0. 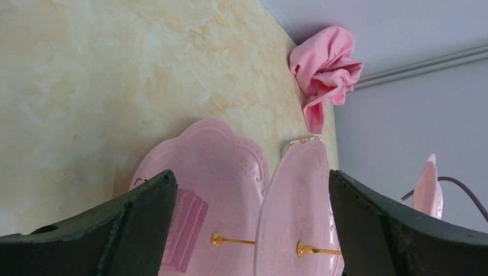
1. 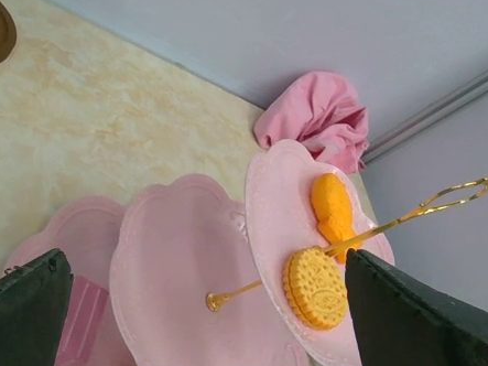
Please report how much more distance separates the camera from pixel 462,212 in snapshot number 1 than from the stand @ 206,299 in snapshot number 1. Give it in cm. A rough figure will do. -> 53 centimeters.
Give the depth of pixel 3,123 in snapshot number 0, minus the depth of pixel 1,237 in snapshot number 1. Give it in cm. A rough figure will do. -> -20 centimeters.
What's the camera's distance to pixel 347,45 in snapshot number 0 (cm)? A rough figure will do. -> 66 centimeters.
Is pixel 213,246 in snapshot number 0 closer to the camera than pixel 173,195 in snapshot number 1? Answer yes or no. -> Yes.
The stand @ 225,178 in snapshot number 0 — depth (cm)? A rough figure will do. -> 34 centimeters.
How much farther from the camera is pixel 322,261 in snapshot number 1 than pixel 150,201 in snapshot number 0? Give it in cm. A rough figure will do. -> 17 centimeters.
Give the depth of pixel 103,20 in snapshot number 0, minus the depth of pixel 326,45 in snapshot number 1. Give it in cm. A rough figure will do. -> -53 centimeters.
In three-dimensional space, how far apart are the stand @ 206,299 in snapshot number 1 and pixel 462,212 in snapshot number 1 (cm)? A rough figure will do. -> 68 centimeters.
